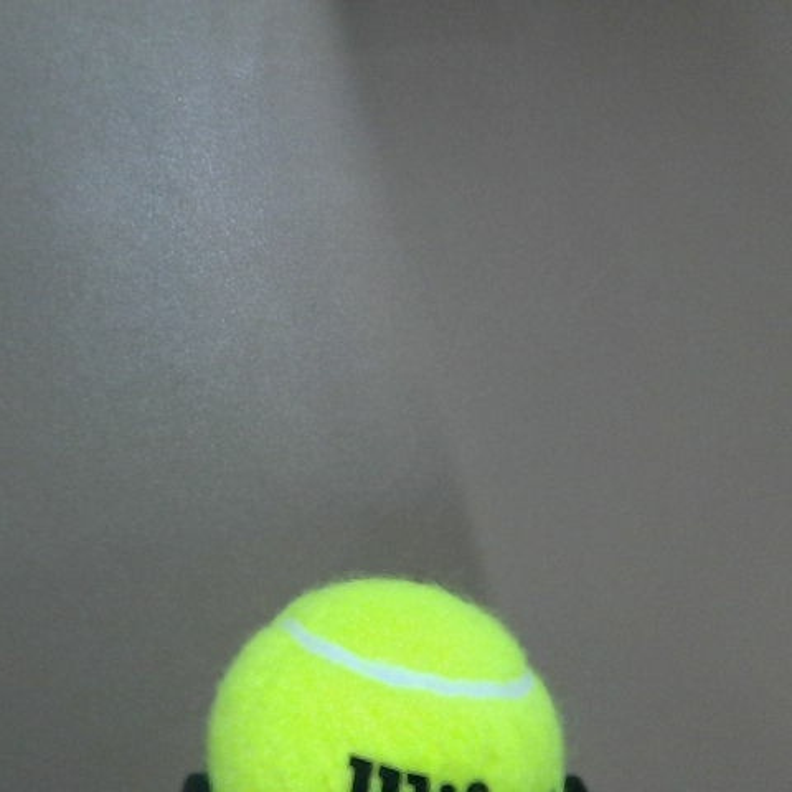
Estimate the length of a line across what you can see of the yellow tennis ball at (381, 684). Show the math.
Actual span ≈ 5.9 cm
Opposite edges: (221, 684), (542, 684)
Span in the image = 542 − 221 = 321 px
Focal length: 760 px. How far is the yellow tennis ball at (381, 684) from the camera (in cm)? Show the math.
Depth = focal length × actual span ÷ span in the image = 760 × 5.9 ÷ 321 = 14.0 cm
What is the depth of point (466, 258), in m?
0.22
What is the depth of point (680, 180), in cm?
23.4
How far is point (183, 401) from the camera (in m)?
0.20
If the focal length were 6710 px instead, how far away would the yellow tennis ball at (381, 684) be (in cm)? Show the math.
Depth = focal length × actual span ÷ span in the image = 6710 × 5.9 ÷ 321 = 123.3 cm
